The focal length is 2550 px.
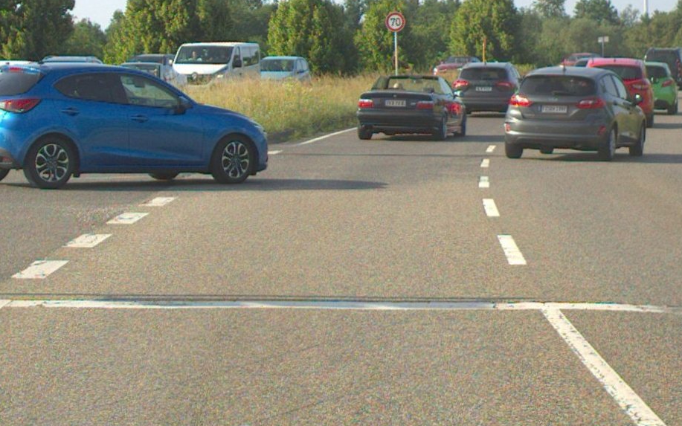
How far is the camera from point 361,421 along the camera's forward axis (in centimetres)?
1094

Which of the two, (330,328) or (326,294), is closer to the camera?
(330,328)

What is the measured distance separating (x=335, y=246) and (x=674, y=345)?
733cm

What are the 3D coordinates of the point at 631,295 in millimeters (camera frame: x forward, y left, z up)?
(16942, -1926, -540)

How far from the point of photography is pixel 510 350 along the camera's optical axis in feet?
44.8

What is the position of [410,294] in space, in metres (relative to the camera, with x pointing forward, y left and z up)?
(16.87, -0.46, -0.53)

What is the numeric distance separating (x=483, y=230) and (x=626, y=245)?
1964 mm

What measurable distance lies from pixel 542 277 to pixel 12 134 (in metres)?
12.4

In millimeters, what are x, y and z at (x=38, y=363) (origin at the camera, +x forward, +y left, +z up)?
(12963, 1539, -759)

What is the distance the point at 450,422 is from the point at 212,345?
3058 millimetres

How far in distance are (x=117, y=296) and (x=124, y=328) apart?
1838mm

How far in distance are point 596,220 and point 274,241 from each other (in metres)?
4.37

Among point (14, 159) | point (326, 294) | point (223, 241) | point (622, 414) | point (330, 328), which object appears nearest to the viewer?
point (622, 414)

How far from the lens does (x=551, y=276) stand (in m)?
18.3

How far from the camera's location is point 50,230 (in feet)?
73.6

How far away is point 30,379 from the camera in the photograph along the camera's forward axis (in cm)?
1237

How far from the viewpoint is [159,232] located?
2243 cm

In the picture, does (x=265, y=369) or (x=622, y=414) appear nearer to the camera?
(x=622, y=414)

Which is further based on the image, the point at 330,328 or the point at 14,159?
the point at 14,159

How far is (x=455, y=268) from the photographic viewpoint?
61.9 feet

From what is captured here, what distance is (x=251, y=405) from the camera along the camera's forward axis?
11.5 m

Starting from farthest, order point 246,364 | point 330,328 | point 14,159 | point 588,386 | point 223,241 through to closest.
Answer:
1. point 14,159
2. point 223,241
3. point 330,328
4. point 246,364
5. point 588,386

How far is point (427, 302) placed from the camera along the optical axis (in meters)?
16.4
